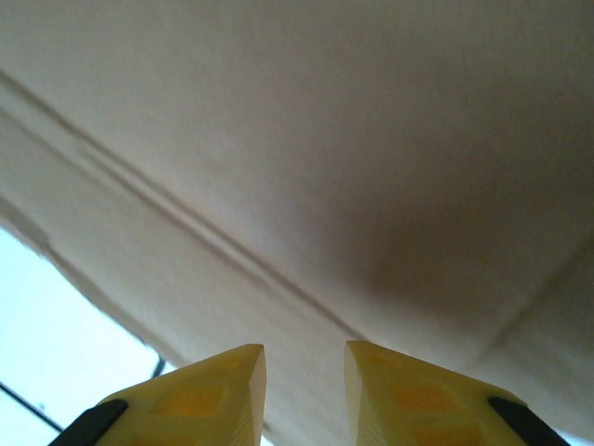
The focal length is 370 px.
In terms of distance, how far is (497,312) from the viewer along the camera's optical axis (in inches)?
4.58

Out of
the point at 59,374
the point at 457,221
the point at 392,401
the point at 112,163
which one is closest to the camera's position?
the point at 392,401

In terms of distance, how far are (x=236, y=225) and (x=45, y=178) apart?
0.088 metres

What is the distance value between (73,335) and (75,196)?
62 mm

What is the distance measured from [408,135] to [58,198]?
5.55 inches

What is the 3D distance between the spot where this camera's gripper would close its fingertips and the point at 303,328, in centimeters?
4.0

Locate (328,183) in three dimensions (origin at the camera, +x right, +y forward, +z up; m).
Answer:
(0.011, 0.124, 0.015)

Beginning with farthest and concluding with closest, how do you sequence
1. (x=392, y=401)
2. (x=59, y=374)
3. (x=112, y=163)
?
(x=59, y=374), (x=112, y=163), (x=392, y=401)

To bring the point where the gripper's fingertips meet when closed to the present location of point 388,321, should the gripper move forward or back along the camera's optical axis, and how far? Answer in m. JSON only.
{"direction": "forward", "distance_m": 0.032}

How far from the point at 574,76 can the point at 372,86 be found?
5.6 cm

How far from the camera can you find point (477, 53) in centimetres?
10.7

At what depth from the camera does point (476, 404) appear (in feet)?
0.199

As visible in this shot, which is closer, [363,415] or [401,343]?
[363,415]

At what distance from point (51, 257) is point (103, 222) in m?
0.033

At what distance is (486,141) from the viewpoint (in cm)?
11.0

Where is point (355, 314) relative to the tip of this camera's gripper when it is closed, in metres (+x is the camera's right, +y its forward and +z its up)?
(0.019, 0.035, 0.004)

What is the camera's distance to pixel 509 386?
4.66 inches

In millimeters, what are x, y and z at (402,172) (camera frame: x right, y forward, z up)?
(34, 117, 17)

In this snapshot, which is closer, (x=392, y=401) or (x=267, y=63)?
(x=392, y=401)

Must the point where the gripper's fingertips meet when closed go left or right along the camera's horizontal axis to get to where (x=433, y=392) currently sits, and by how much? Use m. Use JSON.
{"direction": "right", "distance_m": 0.024}

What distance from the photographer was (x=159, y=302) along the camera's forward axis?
14.7 cm

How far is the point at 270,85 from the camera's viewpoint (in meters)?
0.124

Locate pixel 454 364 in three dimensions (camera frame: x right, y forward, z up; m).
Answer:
(0.053, 0.122, -0.046)

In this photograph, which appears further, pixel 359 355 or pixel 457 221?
pixel 457 221

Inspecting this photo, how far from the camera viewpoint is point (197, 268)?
141mm

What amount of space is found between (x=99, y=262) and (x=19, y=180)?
5.1 cm

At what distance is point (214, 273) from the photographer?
139mm
